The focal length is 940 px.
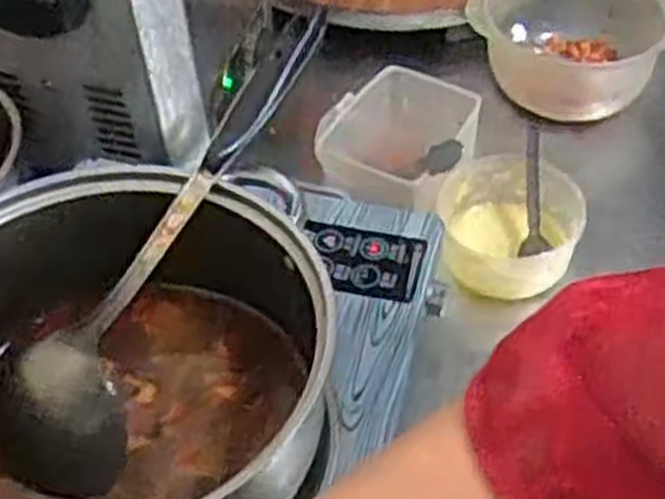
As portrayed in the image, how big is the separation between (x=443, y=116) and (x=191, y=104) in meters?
0.202

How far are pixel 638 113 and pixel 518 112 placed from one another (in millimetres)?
119

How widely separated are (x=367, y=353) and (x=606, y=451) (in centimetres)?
31.6

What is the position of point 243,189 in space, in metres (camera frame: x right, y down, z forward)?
(-0.051, -0.034, 0.565)

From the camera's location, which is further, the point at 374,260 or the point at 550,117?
the point at 550,117

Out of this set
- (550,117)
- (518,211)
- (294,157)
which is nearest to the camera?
(518,211)

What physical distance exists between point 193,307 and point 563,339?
1.121ft

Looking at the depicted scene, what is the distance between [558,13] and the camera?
0.909 m

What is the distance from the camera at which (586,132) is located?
2.845ft

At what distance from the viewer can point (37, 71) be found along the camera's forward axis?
743 mm

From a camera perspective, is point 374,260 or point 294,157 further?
point 294,157

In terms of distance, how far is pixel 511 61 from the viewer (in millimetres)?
811

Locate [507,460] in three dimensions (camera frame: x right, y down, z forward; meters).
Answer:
(0.059, 0.072, 0.312)

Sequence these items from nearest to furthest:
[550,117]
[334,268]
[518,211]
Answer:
[334,268] → [518,211] → [550,117]

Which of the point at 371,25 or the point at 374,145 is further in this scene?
the point at 371,25

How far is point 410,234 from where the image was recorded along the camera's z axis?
682mm

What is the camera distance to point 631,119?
0.867 m

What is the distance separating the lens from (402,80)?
772 mm

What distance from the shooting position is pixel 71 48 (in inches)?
28.37

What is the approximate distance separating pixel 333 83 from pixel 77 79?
11.15 inches

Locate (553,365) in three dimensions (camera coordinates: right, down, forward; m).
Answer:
(0.076, 0.039, 0.315)

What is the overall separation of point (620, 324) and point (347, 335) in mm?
309

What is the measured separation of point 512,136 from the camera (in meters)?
0.847
